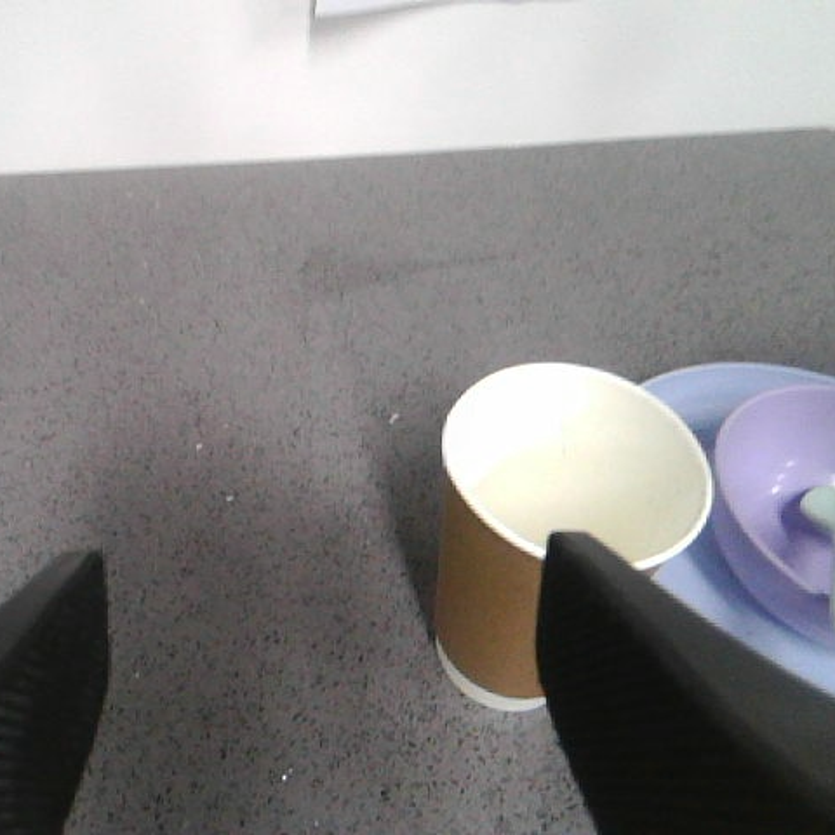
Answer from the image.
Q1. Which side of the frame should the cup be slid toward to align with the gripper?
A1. left

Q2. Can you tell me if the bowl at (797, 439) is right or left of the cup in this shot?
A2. right

